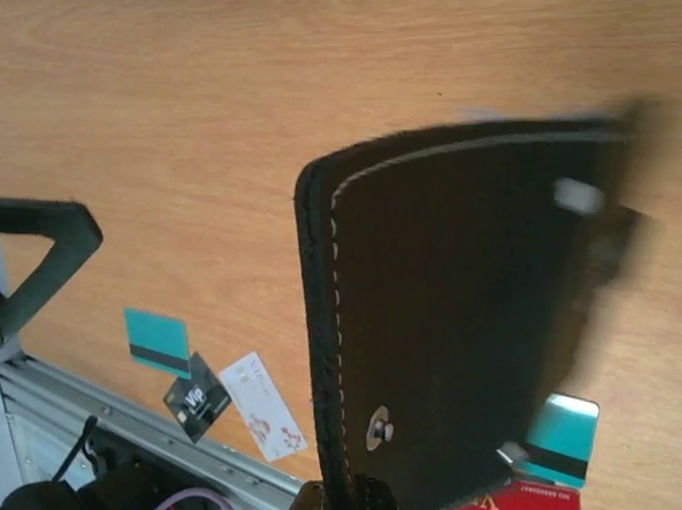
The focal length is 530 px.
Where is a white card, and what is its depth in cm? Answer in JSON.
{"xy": [246, 381], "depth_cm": 42.6}
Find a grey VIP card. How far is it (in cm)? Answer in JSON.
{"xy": [196, 398], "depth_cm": 47.1}
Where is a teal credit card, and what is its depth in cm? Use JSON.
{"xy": [558, 445], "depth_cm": 29.3}
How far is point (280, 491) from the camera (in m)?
0.443
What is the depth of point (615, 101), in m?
0.232
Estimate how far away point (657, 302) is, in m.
0.247
